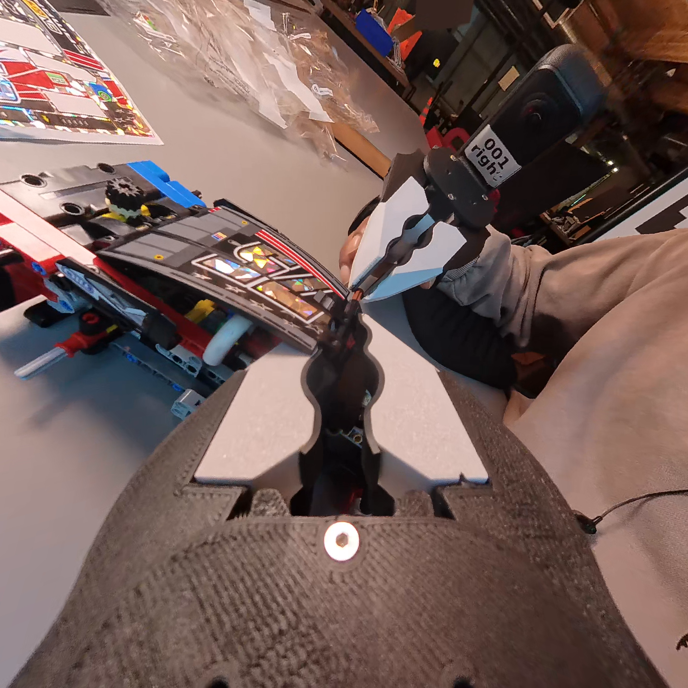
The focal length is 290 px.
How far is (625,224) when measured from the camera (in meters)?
0.586

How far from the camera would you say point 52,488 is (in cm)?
10.6

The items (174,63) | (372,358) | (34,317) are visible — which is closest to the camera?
(372,358)

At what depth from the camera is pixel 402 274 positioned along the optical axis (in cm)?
18.0

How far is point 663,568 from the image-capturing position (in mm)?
187

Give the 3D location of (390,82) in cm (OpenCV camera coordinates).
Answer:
(37.0, -208.3, 230.0)

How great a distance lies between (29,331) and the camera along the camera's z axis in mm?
127

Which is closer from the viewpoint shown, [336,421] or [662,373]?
[336,421]

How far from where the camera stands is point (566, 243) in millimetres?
2890

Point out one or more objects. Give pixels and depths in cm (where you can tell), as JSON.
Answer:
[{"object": "pin", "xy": [357, 296]}, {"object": "black stickered roof panel", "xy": [242, 268], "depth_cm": 10.9}]

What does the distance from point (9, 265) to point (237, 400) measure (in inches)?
4.03

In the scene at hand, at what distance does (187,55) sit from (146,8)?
3.60 inches

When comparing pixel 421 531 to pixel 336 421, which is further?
pixel 336 421

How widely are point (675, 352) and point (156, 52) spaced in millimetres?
591

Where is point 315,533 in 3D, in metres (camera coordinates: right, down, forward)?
(-0.005, 0.033, 0.051)

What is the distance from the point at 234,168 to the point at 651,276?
44.4 centimetres

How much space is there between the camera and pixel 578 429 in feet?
0.863

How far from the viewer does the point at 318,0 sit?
211.2cm
